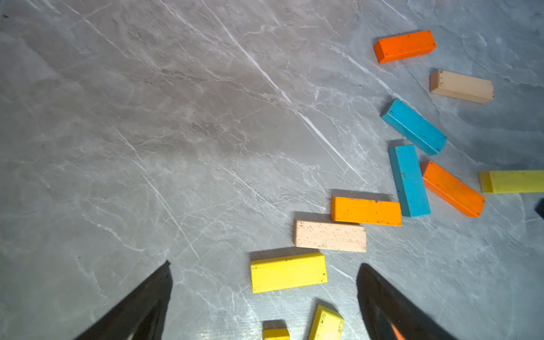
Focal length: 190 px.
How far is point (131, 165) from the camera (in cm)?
23.8
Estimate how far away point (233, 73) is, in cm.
26.9
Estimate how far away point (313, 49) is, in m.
0.286
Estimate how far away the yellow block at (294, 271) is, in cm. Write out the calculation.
Physical size ≈ 8.7 cm
Edges: (251, 277), (325, 267)
Size in the image = sqrt((325 - 251)^2 + (277 - 267)^2) = 75 px
Depth = focal length * physical size / size in the image = 190 * 8.7 / 75 = 22.0 cm
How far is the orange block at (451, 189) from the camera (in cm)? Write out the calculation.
Physical size ≈ 9.3 cm
Edges: (421, 168), (481, 210)
Size in the image = sqrt((481 - 421)^2 + (210 - 168)^2) = 73 px
Depth = focal length * physical size / size in the image = 190 * 9.3 / 73 = 24.2 cm
